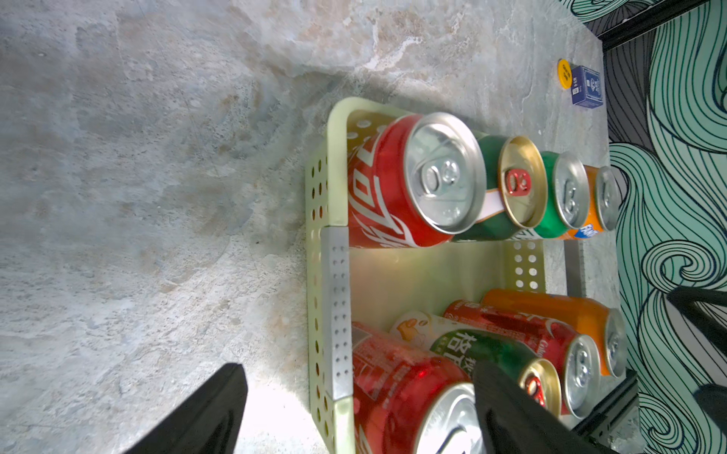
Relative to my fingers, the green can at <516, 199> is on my right.
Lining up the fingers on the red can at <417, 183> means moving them 2.6 cm to the right and 5.5 cm up.
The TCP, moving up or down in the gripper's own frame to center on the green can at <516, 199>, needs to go 3.6 cm up.
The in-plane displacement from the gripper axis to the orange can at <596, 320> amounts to 19.3 cm to the right and 6.5 cm down.
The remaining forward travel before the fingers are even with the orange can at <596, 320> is 9.1 cm.
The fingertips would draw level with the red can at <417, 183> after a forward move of 4.8 cm.
